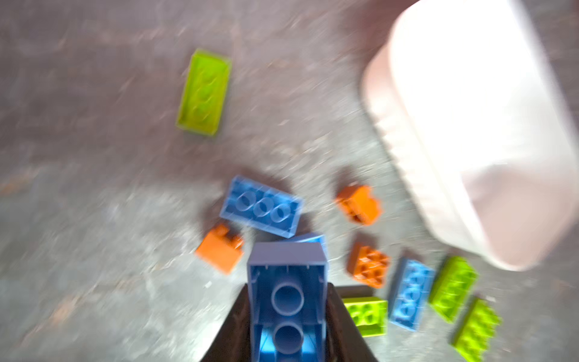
Is the gripper opening of 0.02 metres wide enough to fit around the small green brick near (x=210, y=68)? no
Which direction on screen, down or up, brings the blue brick near (x=256, y=205) to the small green brick near (x=210, y=68)? up
